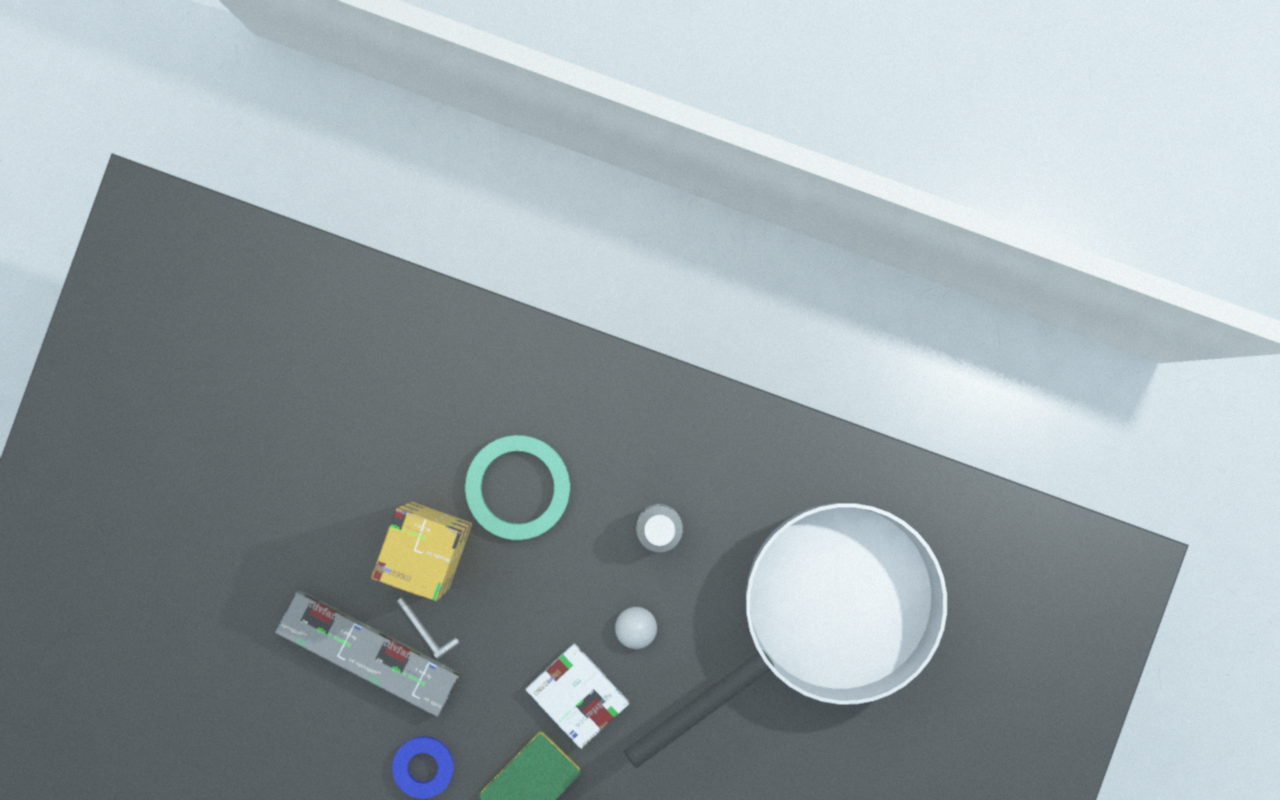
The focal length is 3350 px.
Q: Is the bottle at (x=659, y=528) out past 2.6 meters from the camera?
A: Yep.
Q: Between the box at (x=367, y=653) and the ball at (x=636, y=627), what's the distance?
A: Around 0.28 meters.
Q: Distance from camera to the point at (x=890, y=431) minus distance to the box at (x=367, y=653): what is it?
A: Around 0.78 meters.
